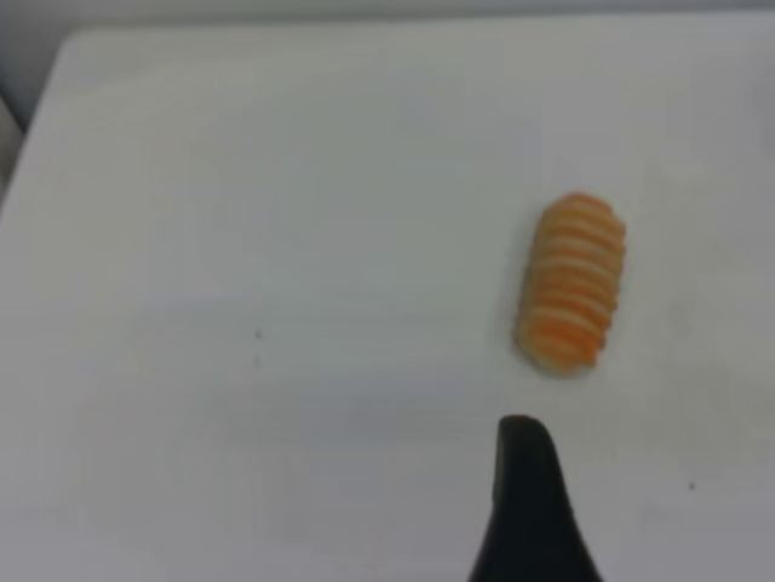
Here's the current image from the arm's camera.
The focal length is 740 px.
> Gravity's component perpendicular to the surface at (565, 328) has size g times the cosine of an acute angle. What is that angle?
approx. 16 deg
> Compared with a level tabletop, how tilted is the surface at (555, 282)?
approx. 20 deg
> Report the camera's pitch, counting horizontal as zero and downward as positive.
approx. 56 deg
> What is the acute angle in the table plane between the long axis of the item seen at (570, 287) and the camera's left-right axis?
approx. 74 deg
